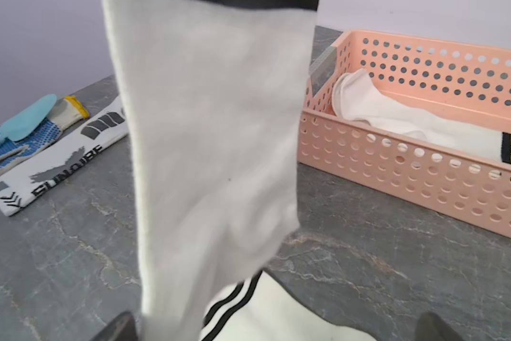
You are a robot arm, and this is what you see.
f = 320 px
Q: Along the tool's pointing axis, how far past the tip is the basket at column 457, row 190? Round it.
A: 0.19 m
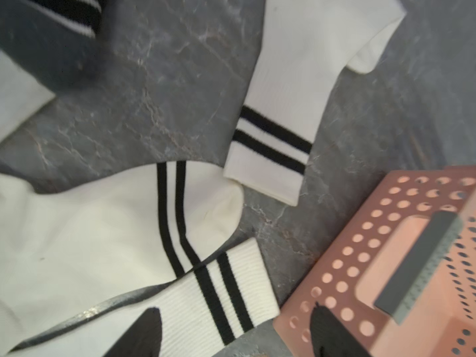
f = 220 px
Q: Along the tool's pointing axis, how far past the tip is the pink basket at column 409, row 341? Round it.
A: 0.12 m
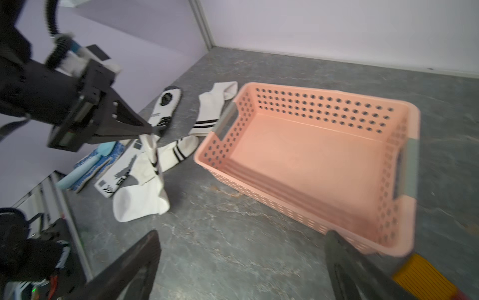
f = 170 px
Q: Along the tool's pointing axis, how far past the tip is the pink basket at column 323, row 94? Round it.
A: 0.25 m
